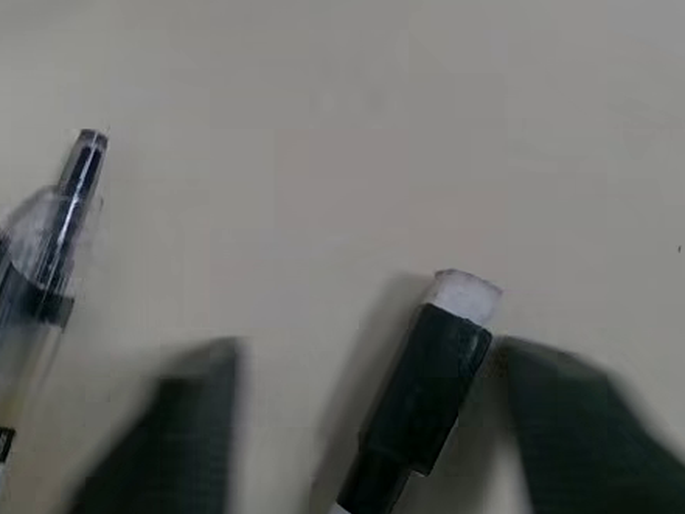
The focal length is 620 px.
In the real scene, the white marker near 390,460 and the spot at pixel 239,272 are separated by 3.6 cm, point to point.
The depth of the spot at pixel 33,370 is 8.7 cm.
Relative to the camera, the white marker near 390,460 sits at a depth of 8.6 cm.
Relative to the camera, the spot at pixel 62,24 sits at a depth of 9.6 cm.
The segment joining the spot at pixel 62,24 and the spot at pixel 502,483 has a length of 9.7 cm.
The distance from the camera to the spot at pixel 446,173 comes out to 9.6 cm.
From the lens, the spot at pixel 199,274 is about 9.3 cm away.
